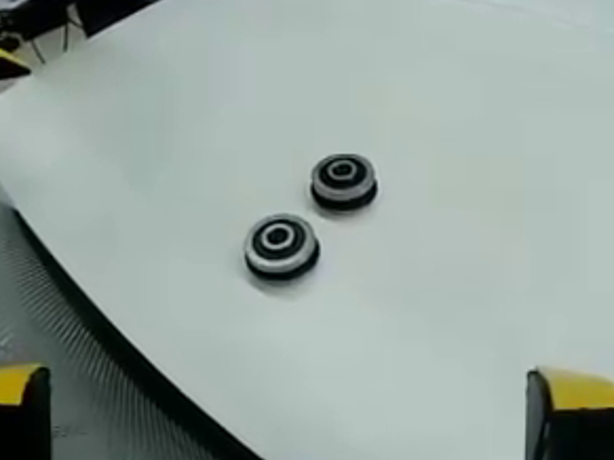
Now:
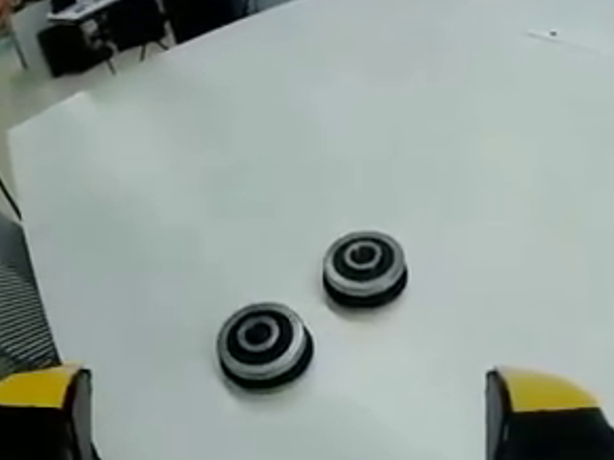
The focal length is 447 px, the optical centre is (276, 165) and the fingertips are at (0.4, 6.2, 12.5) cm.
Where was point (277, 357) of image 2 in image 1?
[294, 253]
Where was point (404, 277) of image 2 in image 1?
[375, 185]
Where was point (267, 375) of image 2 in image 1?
[287, 268]
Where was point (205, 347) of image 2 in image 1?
[231, 252]
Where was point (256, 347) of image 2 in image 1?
[277, 246]
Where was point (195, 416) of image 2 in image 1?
[235, 312]
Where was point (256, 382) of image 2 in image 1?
[278, 275]
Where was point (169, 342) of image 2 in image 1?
[194, 261]
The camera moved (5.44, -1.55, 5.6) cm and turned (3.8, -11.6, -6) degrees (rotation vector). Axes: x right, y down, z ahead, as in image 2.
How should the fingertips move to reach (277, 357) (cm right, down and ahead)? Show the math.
In image 1: (294, 253)
Lens distortion: noticeable, but triangulation still works here
Corrected for the turn = (294, 253) rotated by (-3.8, 11.6, 6) degrees = (376, 294)
Parallax in x = 376 − 277 = 99 px
Pixels from centre = 376 − 276 = 100 px
Depth = (focal length × move right − pixels from centre × move ahead) / parallax = (447 × 5.44 − 100 × 5.6) / 99 = (2431.68 − 560) / 99 = 1871.68 / 99 = 18.9 cm
Right of the camera ≈ 0.0 cm
Down from the camera ≈ 8.7 cm
From the fingertips = (right, down, depth) − fingertips = (0.0, 8.7, 18.9) − (0.4, 6.2, 12.5) = (-0.4, 2.5, 6.4) cm
Between the fingers? no
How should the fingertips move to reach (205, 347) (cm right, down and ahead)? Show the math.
In image 1: (231, 252)
Lens distortion: noticeable, but triangulation still works here
Corrected for the turn = (231, 252) rotated by (-3.8, 11.6, 6) degrees = (311, 283)
Parallax in x = 311 − 205 = 106 px
Pixels from centre = 311 − 276 = 35 px
Depth = (focal length × move right − pixels from centre × move ahead) / parallax = (447 × 5.44 − 35 × 5.6) / 106 = (2431.68 − 196) / 106 = 2235.68 / 106 = 21.1 cm
Right of the camera ≈ -3.6 cm
Down from the camera ≈ 9.1 cm
From the fingertips = (right, down, depth) − fingertips = (-3.6, 9.1, 21.1) − (0.4, 6.2, 12.5) = (-4.0, 2.9, 8.6) cm
Between the fingers? no
